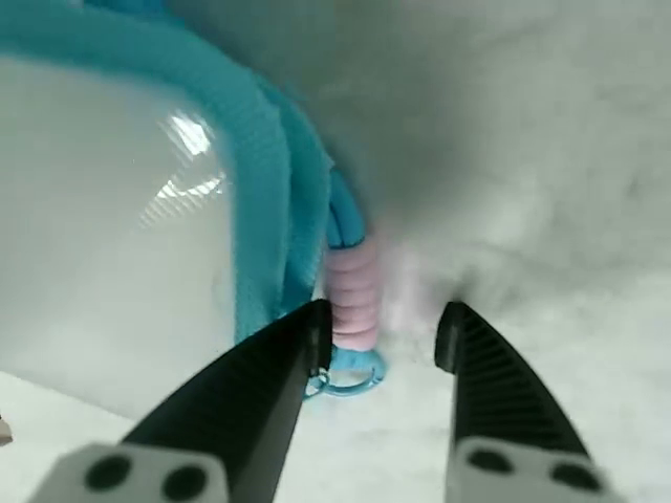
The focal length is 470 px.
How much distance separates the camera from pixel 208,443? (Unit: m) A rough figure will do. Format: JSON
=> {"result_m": 0.09}
